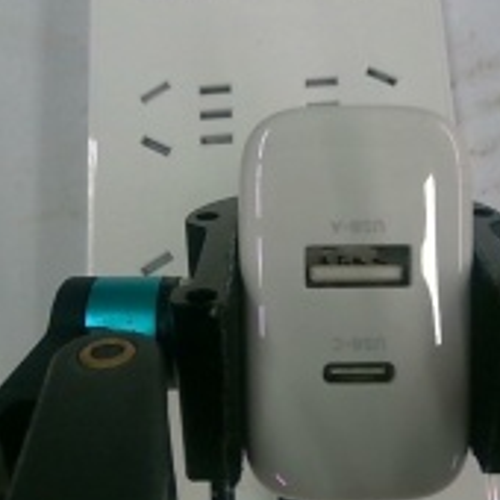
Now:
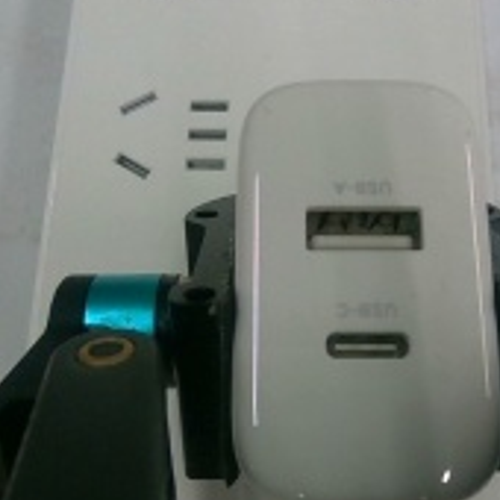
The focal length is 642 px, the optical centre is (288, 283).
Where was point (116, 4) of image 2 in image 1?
[126, 7]
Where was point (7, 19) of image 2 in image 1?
[25, 21]
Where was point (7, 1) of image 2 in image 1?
[23, 4]
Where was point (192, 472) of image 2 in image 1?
on the gripper
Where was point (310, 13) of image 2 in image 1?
[293, 1]
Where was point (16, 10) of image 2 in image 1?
[32, 12]
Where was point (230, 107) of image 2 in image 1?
[233, 89]
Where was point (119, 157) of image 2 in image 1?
[143, 139]
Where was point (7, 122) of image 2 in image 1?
[37, 114]
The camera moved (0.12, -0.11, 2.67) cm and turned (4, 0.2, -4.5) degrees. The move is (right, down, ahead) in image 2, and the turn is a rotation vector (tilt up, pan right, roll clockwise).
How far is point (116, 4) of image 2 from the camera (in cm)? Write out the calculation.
Match in image 1: (126, 7)
Lens distortion: small
With the camera's turn undone = (126, 7) rotated by (-4, -0.2, 4.5) degrees = (148, 47)
Shift in y = 47 - 4 = 43 px
Pixels from centre = 47 - 283 = -236 px
Depth = (focal length * move down - pixels from centre * move ahead) / shift = (642 * (-0.11) - (-236) * 2.67) / 43 = (-70.62 - (-630.12)) / 43 = 559.5 / 43 = 13.0 cm
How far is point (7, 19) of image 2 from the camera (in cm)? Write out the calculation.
Match in image 1: (25, 21)
Lens distortion: small
With the camera's turn undone = (25, 21) rotated by (-4, -0.2, 4.5) degrees = (48, 52)
Shift in x = 48 - 7 = 41 px
Pixels from centre = 48 - 288 = -240 px
Depth = (focal length * move right - pixels from centre * move ahead) / shift = (642 * 0.12 - (-240) * 2.67) / 41 = (77.04 - (-640.8)) / 41 = 717.84 / 41 = 17.5 cm
